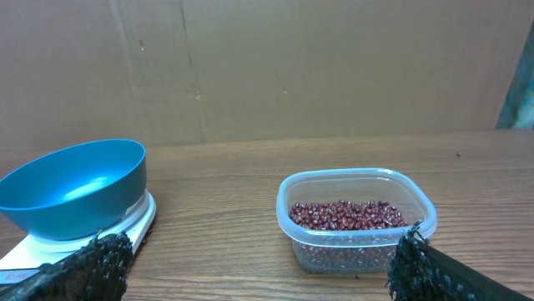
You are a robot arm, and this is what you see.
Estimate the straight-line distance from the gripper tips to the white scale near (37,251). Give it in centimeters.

36.5 cm.

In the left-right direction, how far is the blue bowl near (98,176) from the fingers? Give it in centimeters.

25.8 cm left.

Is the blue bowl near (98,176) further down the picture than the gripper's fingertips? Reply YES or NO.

NO.

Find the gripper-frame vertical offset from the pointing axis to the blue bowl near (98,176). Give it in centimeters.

14.0 cm down.

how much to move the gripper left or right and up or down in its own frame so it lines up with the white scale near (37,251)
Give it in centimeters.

27.3 cm left and 17.4 cm down.

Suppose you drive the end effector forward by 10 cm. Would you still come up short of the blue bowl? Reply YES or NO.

YES.

